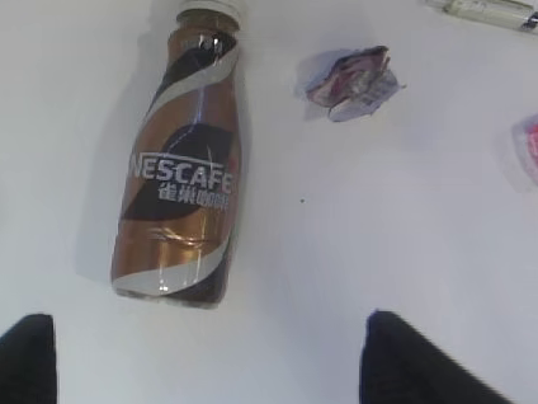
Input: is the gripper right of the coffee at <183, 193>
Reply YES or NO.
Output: YES.
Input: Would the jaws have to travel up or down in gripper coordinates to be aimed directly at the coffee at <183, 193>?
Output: Down.
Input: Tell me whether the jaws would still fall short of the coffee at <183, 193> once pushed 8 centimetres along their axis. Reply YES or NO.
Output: YES.
